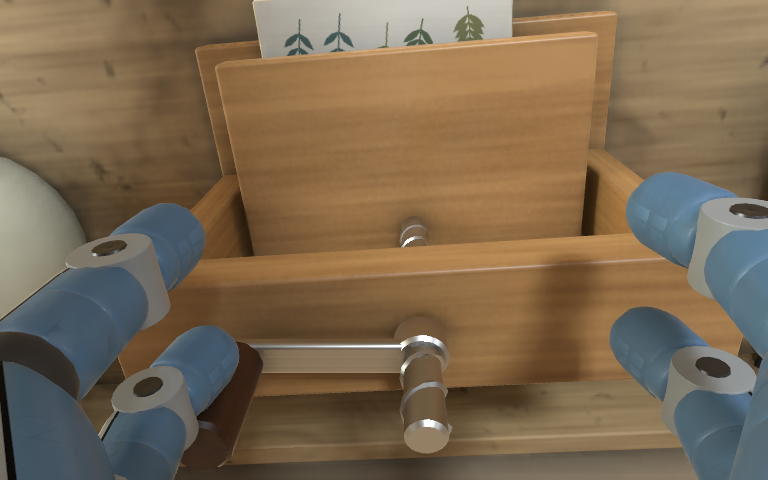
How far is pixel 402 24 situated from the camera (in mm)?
262

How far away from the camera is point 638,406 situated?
33.4 cm

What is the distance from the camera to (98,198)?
1.095 feet

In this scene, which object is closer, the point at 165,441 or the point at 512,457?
the point at 165,441

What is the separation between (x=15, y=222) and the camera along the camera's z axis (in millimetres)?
290

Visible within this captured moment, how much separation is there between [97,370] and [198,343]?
0.050 metres

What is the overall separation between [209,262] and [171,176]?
163mm

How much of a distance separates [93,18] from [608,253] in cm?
29.2

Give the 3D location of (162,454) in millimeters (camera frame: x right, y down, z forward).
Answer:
(-47, 45, 109)

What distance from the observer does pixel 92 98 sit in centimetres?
30.6

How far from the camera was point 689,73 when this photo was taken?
11.49 inches

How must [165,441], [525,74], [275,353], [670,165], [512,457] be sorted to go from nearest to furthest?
[165,441] → [275,353] → [525,74] → [670,165] → [512,457]

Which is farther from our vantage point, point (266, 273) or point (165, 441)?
point (266, 273)

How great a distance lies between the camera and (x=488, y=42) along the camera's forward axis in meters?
0.226

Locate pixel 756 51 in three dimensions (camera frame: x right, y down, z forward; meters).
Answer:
(0.205, -0.104, 0.286)

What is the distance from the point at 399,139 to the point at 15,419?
20.3 cm

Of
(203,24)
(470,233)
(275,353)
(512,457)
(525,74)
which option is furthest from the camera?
(512,457)

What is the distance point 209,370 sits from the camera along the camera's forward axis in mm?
133

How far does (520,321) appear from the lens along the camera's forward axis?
176 millimetres

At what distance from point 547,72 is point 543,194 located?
0.058 m

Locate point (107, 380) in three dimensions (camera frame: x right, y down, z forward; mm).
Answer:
(-212, 108, 398)

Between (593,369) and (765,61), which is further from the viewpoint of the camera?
(765,61)

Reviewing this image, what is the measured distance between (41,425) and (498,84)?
0.215 metres
